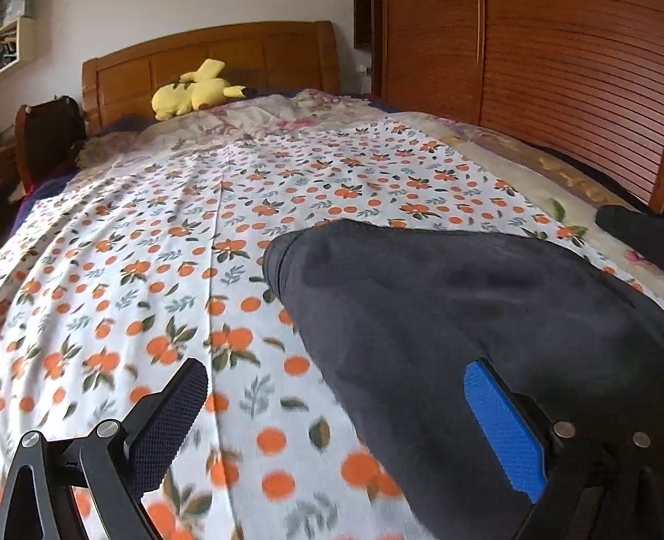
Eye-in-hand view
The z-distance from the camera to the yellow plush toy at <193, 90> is 1267 mm.
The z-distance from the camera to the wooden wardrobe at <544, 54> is 595 mm.
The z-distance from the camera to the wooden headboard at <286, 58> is 1508 mm.
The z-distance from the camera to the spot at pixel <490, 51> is 777 mm.
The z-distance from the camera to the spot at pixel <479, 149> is 639 mm.
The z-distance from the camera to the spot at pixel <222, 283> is 343 mm.
